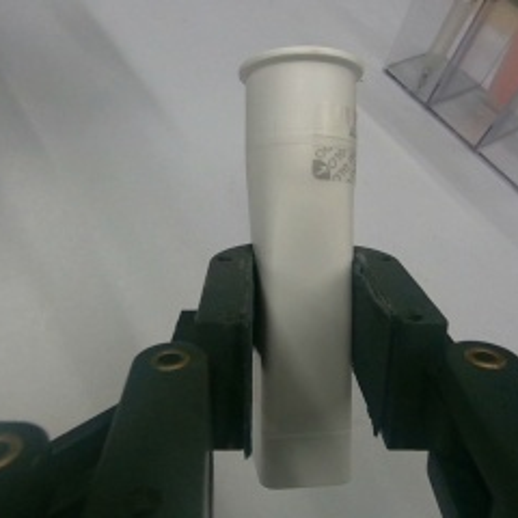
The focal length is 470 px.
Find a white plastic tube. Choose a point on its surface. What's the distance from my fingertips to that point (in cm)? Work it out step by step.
Where the fingertips would meet: at (297, 285), depth ≈ 11.2 cm
White plastic tube: at (301, 80), depth ≈ 7.6 cm
Ahead = object depth - fingertip depth = 7.6 - 11.2 = -3.6 cm
Right of the fingertips ≈ -0.2 cm
Down from the fingertips ≈ -3.5 cm
Total distance = √(ahead² + right² + down²) = √((-3.6)² + (-0.2)² + (-3.5)²) = 5.0 cm
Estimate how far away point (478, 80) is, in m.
0.259
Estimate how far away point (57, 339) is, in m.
0.172
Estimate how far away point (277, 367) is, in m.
0.079
